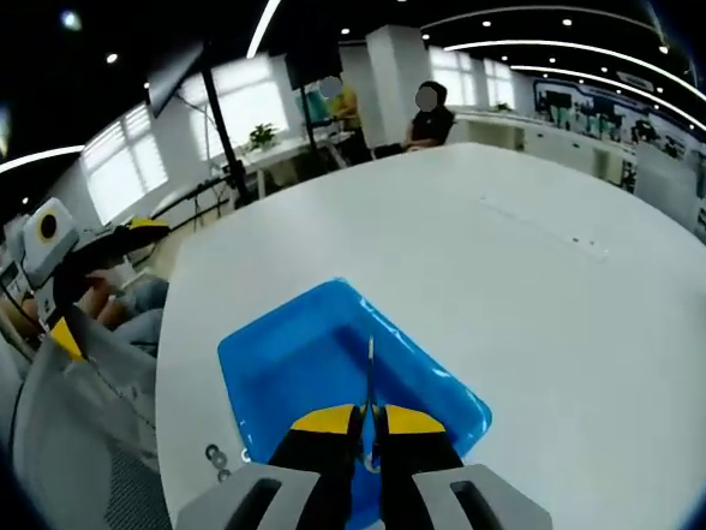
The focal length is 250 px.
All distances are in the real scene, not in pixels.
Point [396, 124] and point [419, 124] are 197.1 cm apart.
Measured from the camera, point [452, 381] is 12.1 cm away.
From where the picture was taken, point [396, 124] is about 350.4 cm away.
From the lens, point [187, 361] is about 23.7 cm away.
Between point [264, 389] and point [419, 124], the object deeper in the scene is point [419, 124].
